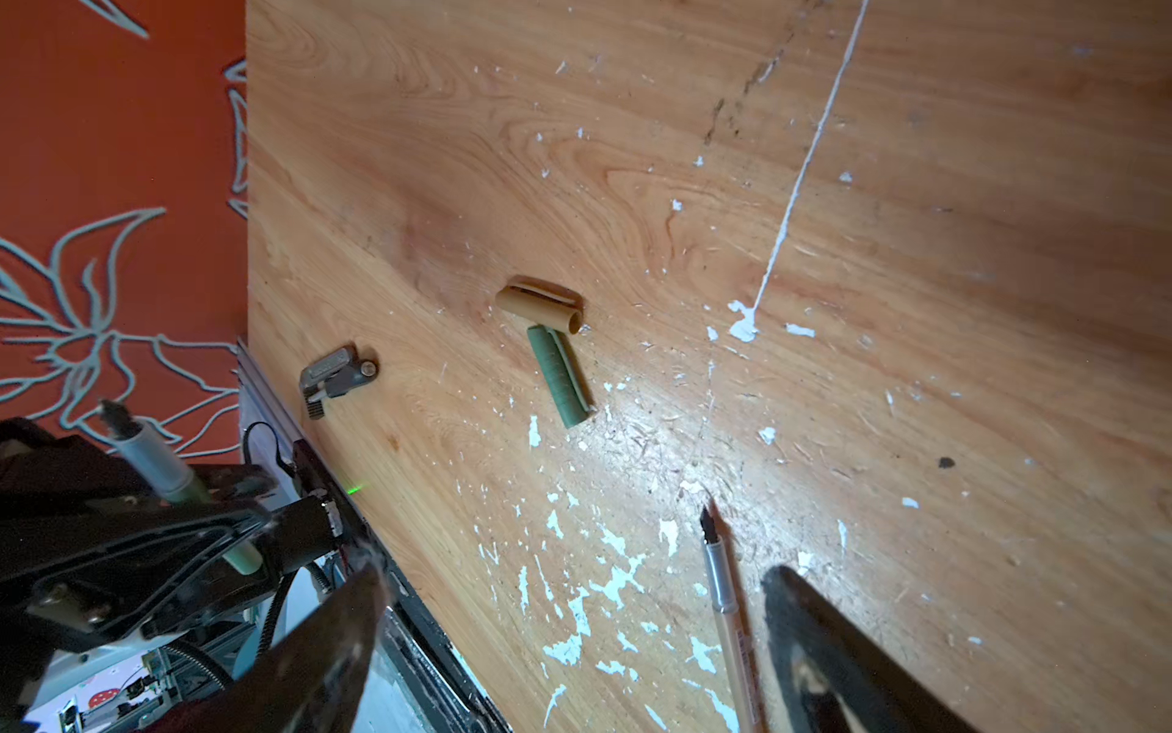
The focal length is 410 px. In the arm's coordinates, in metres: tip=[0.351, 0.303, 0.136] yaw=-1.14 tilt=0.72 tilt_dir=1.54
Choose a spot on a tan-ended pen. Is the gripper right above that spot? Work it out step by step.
Tan-ended pen: pixel (734, 645)
Where the gripper would land: (727, 436)
Gap right in the image ~ 0.010 m
Gap up in the image ~ -0.091 m
Image right, in the arm's axes = (cos(yaw), sin(yaw)) = (cos(-1.14), sin(-1.14)) = (0.418, -0.909)
Image up, in the arm's axes = (-sin(yaw), cos(yaw)) = (0.909, 0.418)
Move = gap right * image right + gap up * image up = 0.010 * (0.418, -0.909) + (-0.091) * (0.909, 0.418) = (-0.079, -0.047) m
New position = tip + move = (0.351, 0.303) + (-0.079, -0.047) = (0.272, 0.256) m
Length of the move = sqrt((-0.079)**2 + (-0.047)**2) = 0.092 m
Lined up (within 0.02 m)? 0.092 >= 0.02, so no
